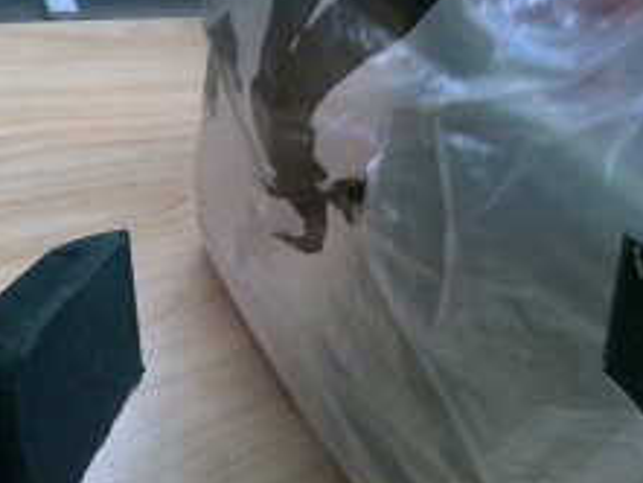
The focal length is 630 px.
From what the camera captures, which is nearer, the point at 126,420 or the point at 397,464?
the point at 397,464

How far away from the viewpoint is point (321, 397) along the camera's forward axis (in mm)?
241

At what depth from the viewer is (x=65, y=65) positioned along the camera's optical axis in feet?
1.28

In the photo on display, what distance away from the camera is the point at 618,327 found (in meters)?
0.09

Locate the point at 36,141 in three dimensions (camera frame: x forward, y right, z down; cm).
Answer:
(34.3, -15.7, -5.5)

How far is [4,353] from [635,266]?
80 mm

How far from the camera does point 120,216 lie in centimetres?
32.8

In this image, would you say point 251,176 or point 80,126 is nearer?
point 251,176

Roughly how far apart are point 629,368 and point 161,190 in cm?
29.3

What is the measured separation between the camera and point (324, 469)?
0.899 ft

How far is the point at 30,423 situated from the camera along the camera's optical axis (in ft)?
0.21

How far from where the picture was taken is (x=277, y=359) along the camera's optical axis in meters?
0.26

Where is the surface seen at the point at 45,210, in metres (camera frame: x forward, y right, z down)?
(0.316, -0.140, -0.016)

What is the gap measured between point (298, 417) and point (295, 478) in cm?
2.7

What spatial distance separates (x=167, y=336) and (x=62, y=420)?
0.23m

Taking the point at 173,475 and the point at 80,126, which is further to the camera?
the point at 80,126

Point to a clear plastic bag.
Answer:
(571, 176)

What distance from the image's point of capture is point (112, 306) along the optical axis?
0.08 meters
